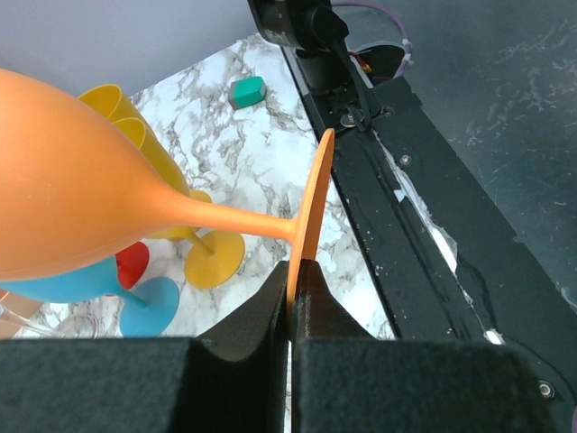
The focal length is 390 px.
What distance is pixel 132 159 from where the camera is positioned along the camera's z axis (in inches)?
5.61

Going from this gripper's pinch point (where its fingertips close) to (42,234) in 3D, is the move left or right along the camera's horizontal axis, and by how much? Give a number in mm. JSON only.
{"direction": "left", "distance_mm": 81}

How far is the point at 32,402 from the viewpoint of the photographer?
0.103 ft

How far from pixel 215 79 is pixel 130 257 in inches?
13.63

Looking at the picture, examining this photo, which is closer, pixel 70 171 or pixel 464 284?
pixel 70 171

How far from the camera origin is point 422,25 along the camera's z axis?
0.531 m

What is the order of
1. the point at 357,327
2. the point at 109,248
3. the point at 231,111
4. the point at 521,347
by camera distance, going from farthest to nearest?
the point at 231,111, the point at 521,347, the point at 109,248, the point at 357,327

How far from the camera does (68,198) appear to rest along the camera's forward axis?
128 mm

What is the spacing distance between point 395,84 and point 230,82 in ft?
0.933

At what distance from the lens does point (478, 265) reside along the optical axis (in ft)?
1.026

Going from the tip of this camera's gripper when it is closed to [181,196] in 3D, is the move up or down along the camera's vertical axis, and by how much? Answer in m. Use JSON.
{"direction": "up", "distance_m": 0.028}

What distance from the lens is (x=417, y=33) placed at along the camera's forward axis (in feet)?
1.721

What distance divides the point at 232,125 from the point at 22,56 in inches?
17.41

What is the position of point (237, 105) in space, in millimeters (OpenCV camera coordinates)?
(-74, -164, 584)

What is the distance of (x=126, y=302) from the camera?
446 millimetres

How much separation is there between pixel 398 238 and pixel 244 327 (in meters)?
0.297

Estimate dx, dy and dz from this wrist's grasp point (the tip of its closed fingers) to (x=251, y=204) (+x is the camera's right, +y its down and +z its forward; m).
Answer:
(-0.045, -0.035, 0.313)

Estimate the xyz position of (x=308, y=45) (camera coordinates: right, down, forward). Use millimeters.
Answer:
(23, -188, 429)

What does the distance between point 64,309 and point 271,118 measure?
1.163ft

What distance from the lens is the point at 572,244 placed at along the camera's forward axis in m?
0.293

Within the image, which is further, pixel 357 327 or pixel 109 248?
pixel 109 248

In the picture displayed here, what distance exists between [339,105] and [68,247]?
0.407 meters

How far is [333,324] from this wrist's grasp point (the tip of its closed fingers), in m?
0.065

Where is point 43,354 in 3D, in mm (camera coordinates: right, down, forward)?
(-21, 12, 34)

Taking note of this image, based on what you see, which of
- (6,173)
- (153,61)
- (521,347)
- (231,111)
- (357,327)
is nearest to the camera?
(357,327)

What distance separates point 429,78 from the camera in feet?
1.528

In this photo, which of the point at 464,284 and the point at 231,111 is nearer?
the point at 464,284
